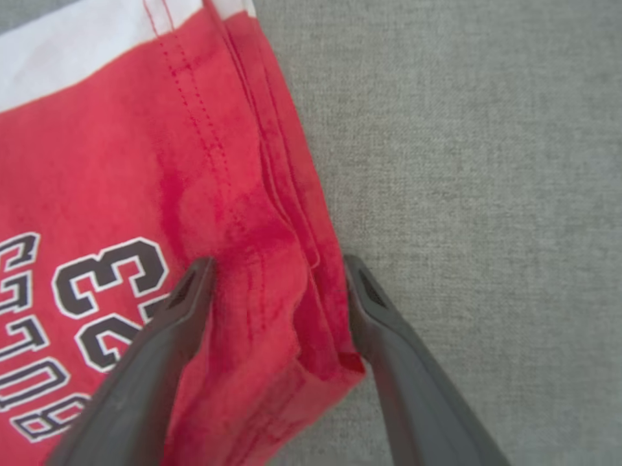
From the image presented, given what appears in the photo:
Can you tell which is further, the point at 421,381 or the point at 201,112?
the point at 201,112

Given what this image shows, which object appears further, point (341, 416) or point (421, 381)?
point (341, 416)

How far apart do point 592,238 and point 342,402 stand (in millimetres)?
90

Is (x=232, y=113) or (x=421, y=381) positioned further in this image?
(x=232, y=113)

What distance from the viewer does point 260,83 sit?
104 millimetres

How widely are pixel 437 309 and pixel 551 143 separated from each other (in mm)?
61

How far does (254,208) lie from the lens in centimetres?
9.6

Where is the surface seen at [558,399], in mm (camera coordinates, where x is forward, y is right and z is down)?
(93, 74, 50)

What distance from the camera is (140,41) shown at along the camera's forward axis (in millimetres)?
108

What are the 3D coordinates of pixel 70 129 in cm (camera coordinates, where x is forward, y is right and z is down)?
(10.5, -8.4, -3.7)

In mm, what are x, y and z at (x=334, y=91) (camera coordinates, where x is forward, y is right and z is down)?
(104, 7, -45)

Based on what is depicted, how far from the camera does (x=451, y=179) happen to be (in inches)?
3.91

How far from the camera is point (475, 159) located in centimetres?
10.0

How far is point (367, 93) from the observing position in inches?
4.07

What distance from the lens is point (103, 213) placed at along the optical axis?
9.9cm

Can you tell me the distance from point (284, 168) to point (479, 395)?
9.2 cm

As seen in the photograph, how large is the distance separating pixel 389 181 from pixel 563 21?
0.076 metres

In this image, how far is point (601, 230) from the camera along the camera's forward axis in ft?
0.317

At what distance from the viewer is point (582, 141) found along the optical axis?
0.099m

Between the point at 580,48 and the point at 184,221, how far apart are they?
0.445ft

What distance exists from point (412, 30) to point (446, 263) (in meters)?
0.074
